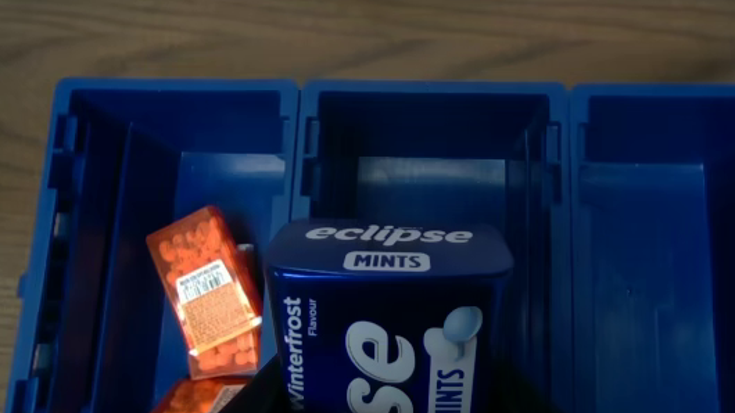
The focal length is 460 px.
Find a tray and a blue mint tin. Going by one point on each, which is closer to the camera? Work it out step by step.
Tray: pixel (430, 93), depth ≈ 17.1 cm
Blue mint tin: pixel (388, 304), depth ≈ 6.3 cm
Depths: 6.3 < 17.1
Closer: blue mint tin
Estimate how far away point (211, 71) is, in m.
0.266
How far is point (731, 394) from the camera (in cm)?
20.8
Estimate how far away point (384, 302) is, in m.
0.063
